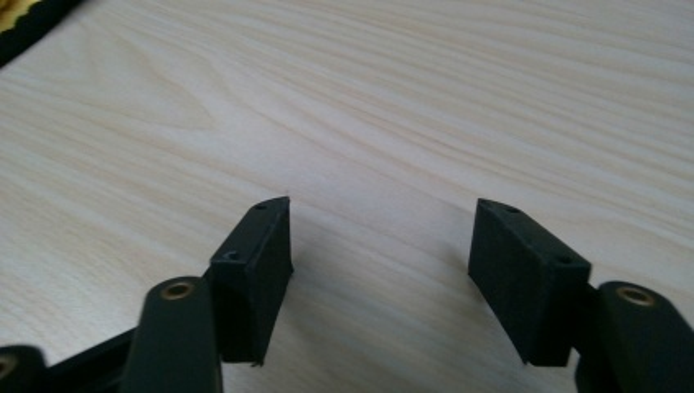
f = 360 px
* **additional distance point 670,102 beyond point 306,194:** 23 mm.
* **point 249,231 distance to camera:** 74 mm.
* **point 243,236 vs point 580,239 farther:** Point 580,239.
